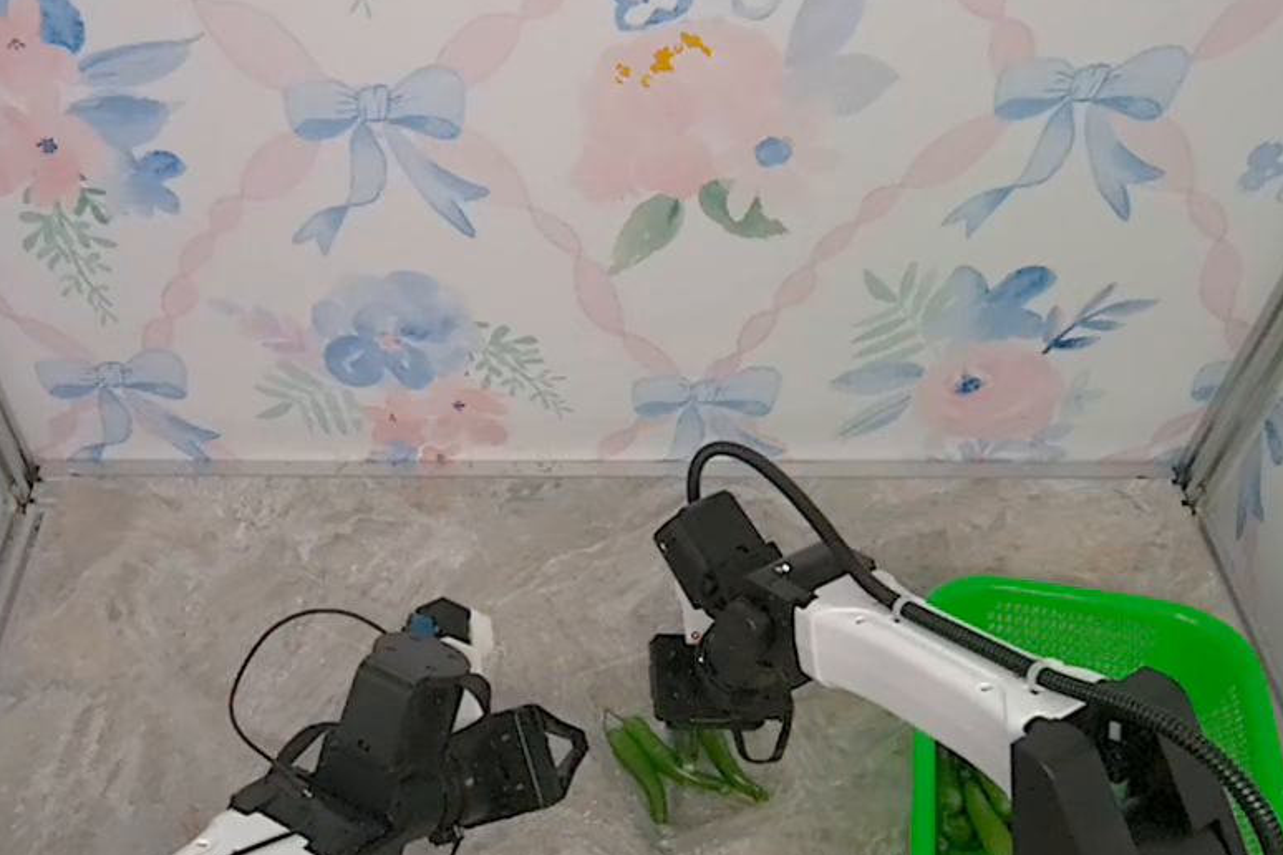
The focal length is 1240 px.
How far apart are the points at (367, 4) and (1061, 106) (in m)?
0.55
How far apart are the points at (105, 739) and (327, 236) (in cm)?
46.9
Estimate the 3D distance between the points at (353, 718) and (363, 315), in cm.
56.1
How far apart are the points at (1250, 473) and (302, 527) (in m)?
0.91
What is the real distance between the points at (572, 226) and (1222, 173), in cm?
53.7
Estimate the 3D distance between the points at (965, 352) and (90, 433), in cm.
85.3
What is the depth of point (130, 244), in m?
1.07
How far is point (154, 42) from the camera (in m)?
0.93
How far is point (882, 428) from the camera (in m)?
1.24
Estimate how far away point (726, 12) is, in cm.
92.3
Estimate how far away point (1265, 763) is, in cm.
92.1
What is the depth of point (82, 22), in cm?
92.2
